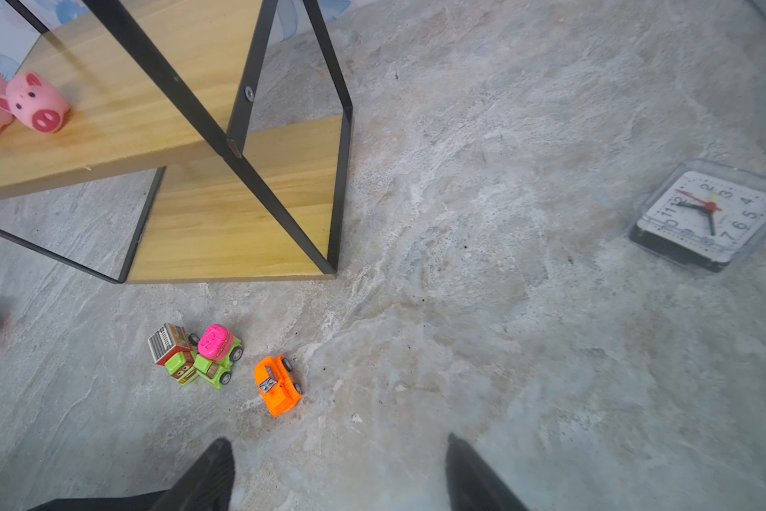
sensor-to-orange car at [279, 390] distance - 26.5 cm.
lateral move to align with the orange car at [279, 390] - Left: 4.7 cm.
the small clock at [712, 211] approach-axis distance ahead of gripper - 13.9 cm.
